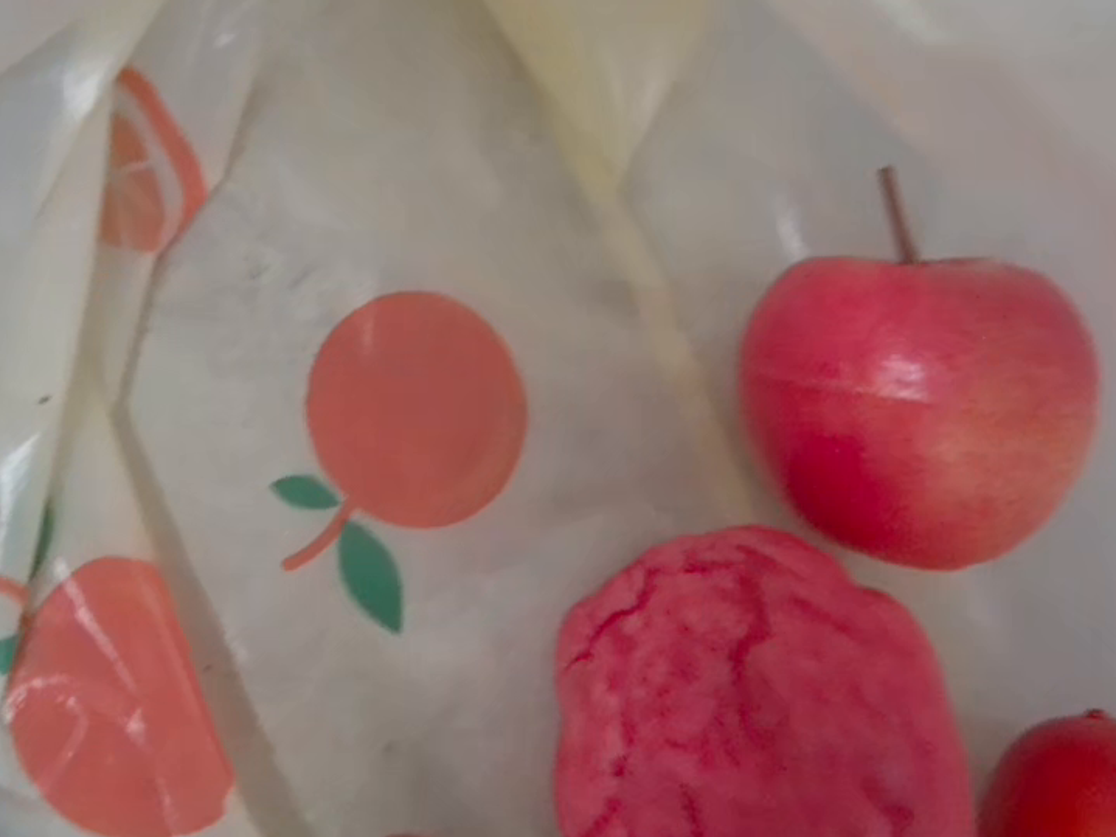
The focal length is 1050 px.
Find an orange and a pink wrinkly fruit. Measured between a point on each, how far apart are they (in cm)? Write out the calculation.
Orange: at (121, 753), depth ≈ 18.0 cm
Pink wrinkly fruit: at (762, 778), depth ≈ 15.0 cm
Difference across the image ≈ 10.1 cm
Depth difference = 18.0 - 15.0 = 3.0 cm
Straight-line distance = √(difference across the image² + depth difference²) = √(10.1² + 3.0²) = 10.5 cm
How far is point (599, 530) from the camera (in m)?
0.22
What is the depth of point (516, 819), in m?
0.20
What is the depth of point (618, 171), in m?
0.24
